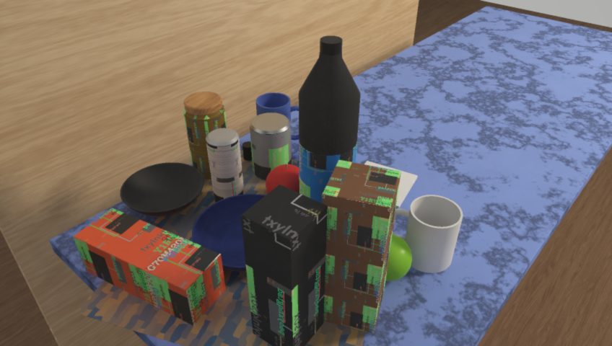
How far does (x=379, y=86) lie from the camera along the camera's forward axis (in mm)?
1229

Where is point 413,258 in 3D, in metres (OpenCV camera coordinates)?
(0.161, 0.127, 0.720)

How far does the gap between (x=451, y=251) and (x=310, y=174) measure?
236 millimetres

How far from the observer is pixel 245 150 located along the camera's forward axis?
946 millimetres

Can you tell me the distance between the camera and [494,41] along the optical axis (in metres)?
1.484

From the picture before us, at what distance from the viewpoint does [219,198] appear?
0.830 meters

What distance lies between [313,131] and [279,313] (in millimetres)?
254

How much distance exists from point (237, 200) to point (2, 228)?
1.843 ft

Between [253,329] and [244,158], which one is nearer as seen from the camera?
[253,329]

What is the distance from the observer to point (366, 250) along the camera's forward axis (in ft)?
1.810

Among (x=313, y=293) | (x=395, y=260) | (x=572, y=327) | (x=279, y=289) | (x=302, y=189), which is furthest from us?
(x=572, y=327)

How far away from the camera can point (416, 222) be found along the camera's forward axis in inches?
26.97

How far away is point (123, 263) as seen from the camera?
2.127ft

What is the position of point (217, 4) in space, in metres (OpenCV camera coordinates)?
(-0.220, -0.419, 1.203)

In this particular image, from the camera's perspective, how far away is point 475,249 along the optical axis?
761 mm

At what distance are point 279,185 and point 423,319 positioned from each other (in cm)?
28.1

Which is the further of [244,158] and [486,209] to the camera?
[244,158]
